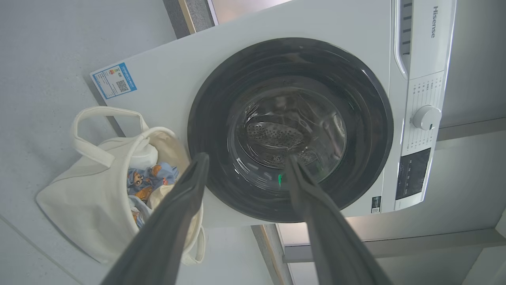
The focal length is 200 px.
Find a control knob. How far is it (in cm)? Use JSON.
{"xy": [425, 117], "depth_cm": 44.1}
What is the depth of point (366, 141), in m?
0.46
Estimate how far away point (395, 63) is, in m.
0.41
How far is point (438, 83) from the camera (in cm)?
42.5
